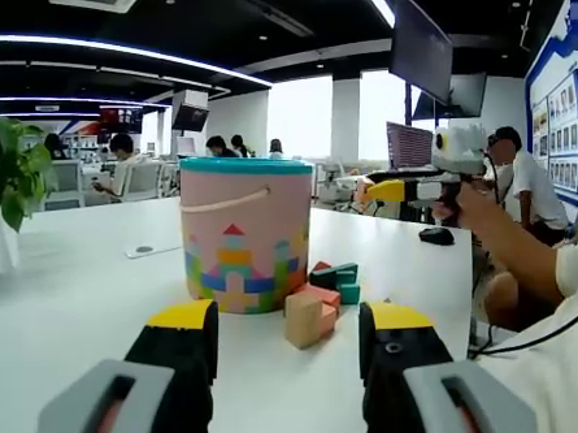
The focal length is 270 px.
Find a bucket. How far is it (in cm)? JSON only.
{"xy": [244, 207], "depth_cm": 32.1}
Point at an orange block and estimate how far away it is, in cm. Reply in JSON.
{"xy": [329, 314], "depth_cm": 29.6}
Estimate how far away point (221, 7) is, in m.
2.982
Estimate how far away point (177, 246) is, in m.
0.583
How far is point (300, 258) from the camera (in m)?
0.368
